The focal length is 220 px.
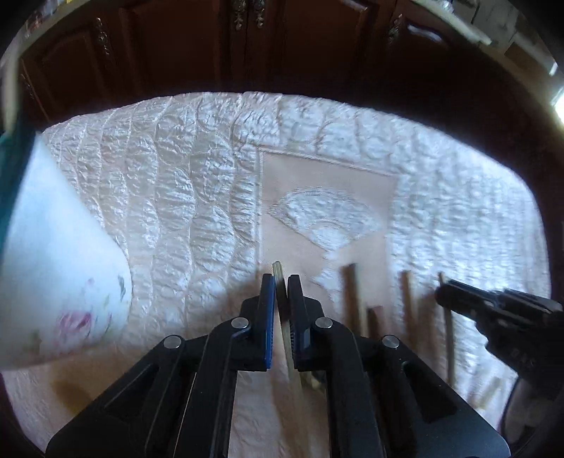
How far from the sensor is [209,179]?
0.451 ft

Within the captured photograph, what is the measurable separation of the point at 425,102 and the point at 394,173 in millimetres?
818

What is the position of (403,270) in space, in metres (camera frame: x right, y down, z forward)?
(0.096, 0.030, 0.146)

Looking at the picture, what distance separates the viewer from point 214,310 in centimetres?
12.3

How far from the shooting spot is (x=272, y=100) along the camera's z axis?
5.21 inches

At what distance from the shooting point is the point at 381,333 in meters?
0.123

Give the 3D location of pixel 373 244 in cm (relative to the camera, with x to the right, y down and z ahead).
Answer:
(6.9, 1.0, 14.9)

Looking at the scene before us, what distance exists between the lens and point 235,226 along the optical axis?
0.464 feet

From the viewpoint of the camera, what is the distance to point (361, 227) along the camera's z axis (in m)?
0.149

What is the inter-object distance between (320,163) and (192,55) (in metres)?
0.597

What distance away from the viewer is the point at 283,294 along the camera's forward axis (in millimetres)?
119

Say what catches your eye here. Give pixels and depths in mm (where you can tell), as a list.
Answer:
- thin pale chopstick [277, 268]: 133 mm
- white floral cup [53, 268]

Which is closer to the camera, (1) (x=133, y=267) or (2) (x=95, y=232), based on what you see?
(2) (x=95, y=232)

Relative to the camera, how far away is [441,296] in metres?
0.131

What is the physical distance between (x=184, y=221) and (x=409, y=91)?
0.858 metres

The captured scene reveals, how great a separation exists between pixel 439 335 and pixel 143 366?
196mm

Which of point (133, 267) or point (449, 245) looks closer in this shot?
point (133, 267)

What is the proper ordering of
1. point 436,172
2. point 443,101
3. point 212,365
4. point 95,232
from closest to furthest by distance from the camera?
point 212,365 → point 95,232 → point 436,172 → point 443,101
